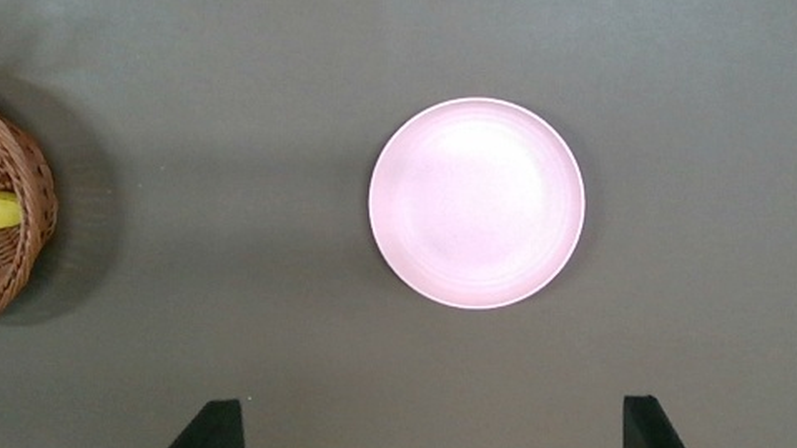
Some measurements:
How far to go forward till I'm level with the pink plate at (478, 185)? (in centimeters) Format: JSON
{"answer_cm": 44}
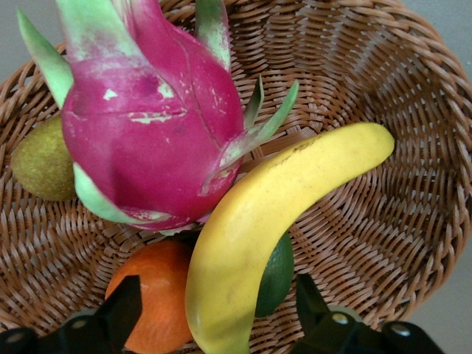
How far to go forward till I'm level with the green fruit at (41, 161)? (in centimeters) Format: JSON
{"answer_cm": 2}
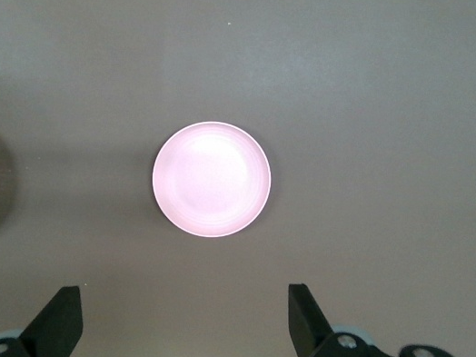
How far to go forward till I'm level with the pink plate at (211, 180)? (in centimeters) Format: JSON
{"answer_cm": 44}
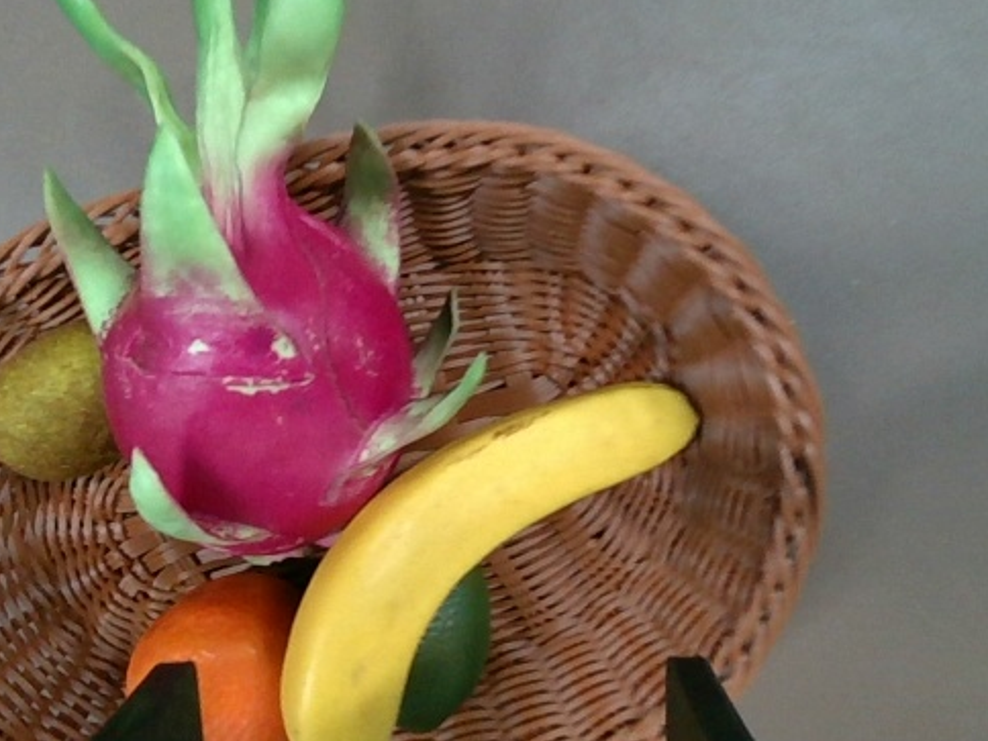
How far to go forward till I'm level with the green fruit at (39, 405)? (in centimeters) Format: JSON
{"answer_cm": 10}
